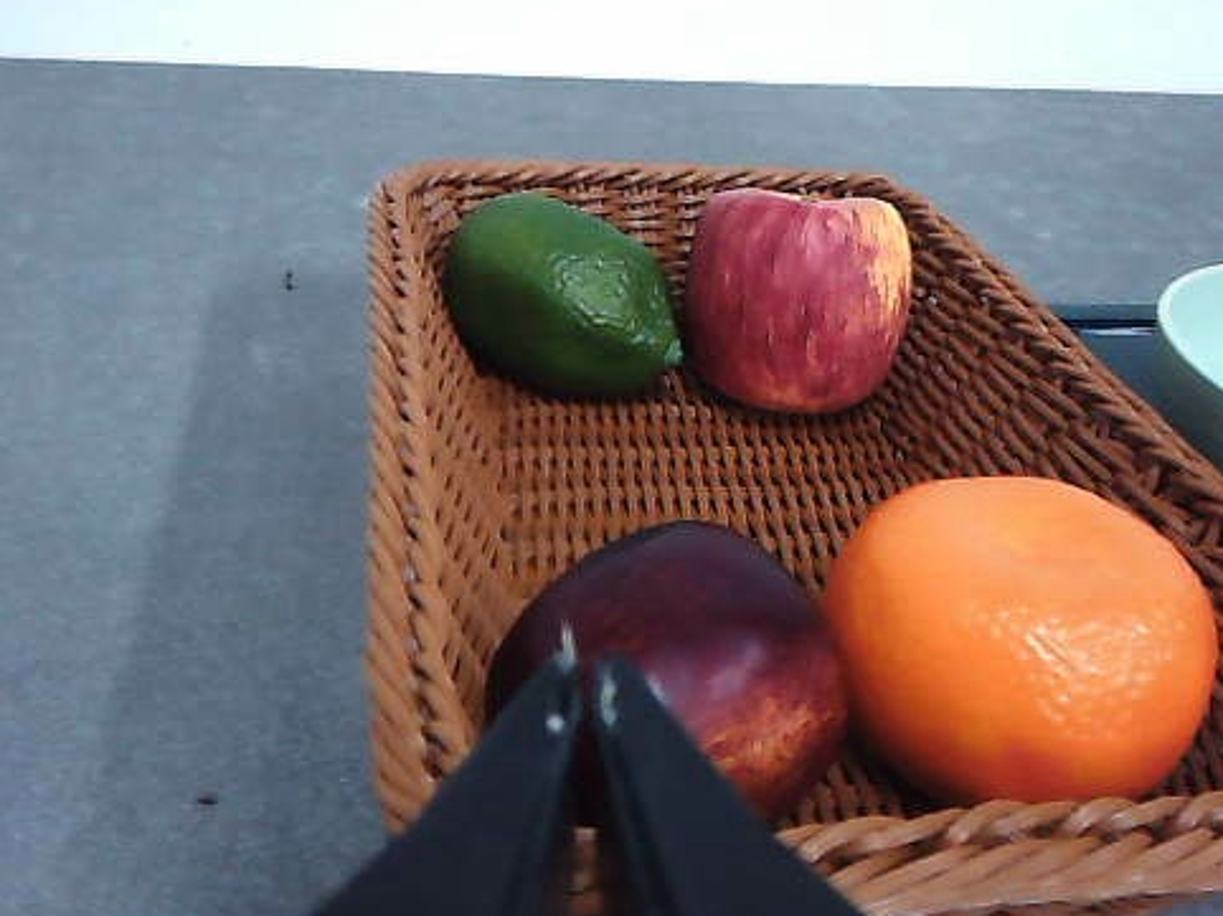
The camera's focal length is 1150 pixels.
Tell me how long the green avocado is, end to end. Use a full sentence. Lengthwise, the green avocado comes in at around 3.2 in.
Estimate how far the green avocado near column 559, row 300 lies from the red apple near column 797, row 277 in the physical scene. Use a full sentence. Measured in 3D, the distance from the red apple near column 797, row 277 to the green avocado near column 559, row 300 is 2.8 in.
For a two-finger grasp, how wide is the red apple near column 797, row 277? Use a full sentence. The red apple near column 797, row 277 has a width of 2.6 in.
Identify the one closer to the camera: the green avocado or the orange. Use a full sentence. Between the green avocado and the orange, the one that comes first in depth is the orange.
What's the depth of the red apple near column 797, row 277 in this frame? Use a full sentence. Measured from the camera, the red apple near column 797, row 277 is 13.3 in away.
